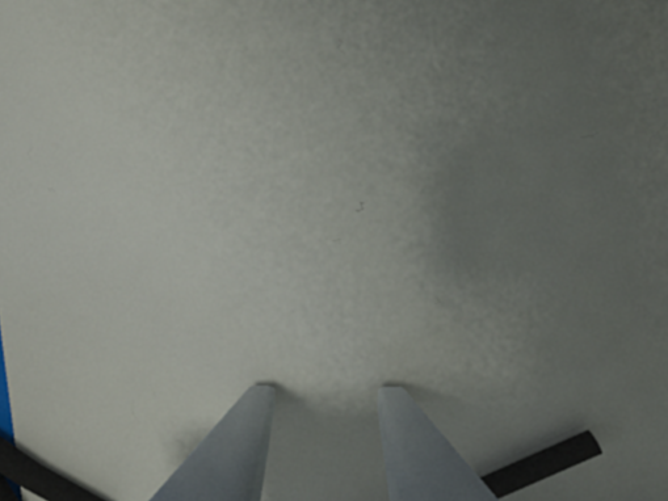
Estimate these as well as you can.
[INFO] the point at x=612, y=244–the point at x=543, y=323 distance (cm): 3
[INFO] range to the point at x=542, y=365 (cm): 14
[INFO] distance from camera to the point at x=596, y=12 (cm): 12
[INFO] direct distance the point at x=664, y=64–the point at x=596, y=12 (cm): 2
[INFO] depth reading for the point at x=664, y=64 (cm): 12
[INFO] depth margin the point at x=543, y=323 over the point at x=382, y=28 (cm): 2
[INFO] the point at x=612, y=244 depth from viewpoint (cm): 14
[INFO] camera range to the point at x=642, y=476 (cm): 16
